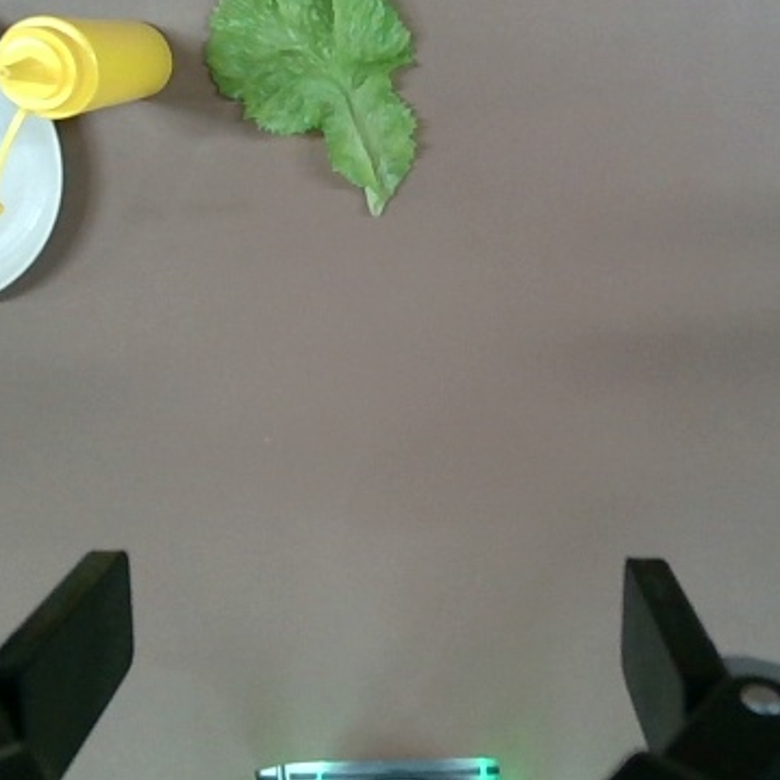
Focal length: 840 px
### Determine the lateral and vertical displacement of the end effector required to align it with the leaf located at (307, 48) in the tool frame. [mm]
67 millimeters to the left / 154 millimeters up

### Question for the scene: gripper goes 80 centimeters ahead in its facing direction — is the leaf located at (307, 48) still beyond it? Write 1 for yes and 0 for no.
0

